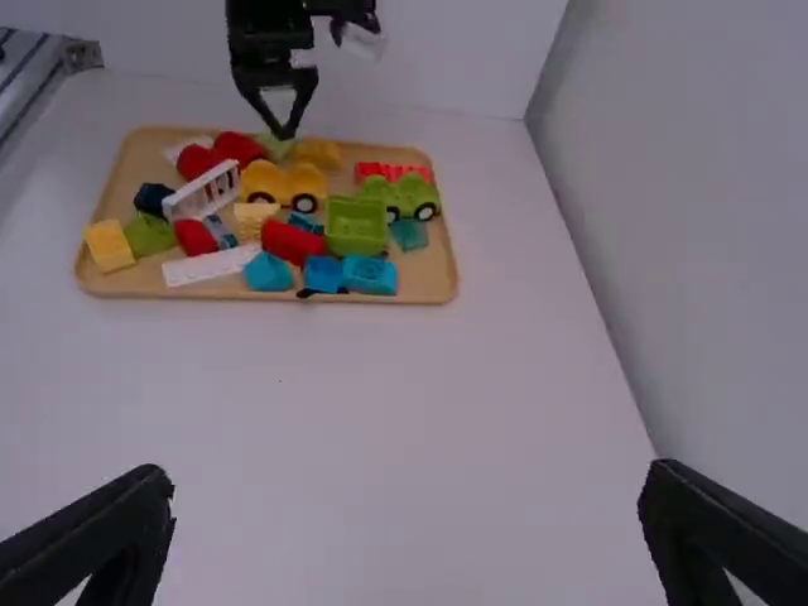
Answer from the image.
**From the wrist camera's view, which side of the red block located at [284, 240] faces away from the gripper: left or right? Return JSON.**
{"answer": "left"}

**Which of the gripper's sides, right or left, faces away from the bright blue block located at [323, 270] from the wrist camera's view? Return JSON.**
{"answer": "right"}

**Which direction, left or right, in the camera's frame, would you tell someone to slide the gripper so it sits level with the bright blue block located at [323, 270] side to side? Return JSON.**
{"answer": "left"}

